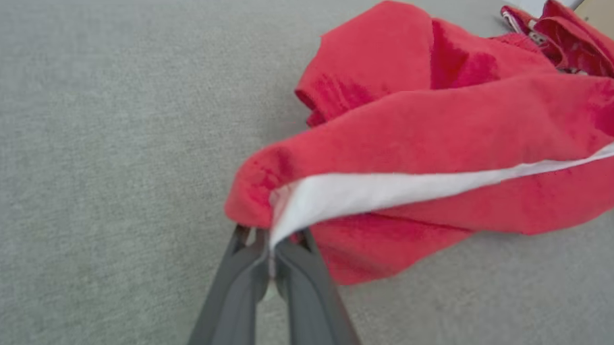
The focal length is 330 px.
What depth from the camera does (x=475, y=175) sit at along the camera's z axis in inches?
5.58

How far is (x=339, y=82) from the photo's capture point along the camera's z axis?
152 millimetres

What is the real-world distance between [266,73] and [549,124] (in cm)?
15.6

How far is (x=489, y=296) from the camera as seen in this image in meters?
0.188

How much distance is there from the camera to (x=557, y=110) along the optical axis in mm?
188

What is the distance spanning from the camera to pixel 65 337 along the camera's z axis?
0.345 ft

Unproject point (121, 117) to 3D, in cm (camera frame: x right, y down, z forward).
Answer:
(-9.6, -2.8, 15.7)

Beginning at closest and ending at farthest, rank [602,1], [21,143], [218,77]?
[21,143], [218,77], [602,1]

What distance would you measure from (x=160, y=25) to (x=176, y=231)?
15.7 centimetres

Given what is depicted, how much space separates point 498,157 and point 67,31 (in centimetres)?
24.8

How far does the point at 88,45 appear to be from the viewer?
0.180m

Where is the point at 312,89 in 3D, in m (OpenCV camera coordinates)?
(0.002, -0.037, 0.146)

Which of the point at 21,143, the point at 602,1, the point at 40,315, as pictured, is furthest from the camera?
the point at 602,1

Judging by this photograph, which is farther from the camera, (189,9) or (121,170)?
(189,9)

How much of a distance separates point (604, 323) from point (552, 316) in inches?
1.63

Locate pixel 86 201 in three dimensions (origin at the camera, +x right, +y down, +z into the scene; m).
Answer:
(-0.094, 0.013, 0.130)

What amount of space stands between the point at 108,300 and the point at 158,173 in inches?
2.26

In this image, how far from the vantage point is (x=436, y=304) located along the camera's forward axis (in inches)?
6.78

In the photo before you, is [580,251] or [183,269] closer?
[183,269]

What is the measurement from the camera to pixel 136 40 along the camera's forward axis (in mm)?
196

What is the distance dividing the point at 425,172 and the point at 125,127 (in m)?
0.139

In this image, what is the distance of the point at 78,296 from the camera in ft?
0.368

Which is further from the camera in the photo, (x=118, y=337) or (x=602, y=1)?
(x=602, y=1)
